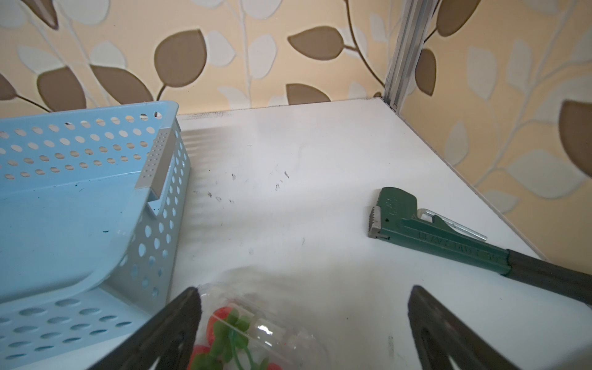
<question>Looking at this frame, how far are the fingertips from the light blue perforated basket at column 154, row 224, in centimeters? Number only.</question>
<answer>13.5</answer>
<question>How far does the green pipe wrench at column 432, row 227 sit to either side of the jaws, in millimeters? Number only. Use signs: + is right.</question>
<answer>133</answer>
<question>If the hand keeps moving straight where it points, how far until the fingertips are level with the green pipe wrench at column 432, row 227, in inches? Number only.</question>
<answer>4.1</answer>
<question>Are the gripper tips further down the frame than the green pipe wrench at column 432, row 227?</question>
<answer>yes</answer>
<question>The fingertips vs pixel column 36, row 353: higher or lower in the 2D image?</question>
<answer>higher</answer>
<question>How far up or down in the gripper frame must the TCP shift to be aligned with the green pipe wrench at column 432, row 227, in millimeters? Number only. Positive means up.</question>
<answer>-41</answer>
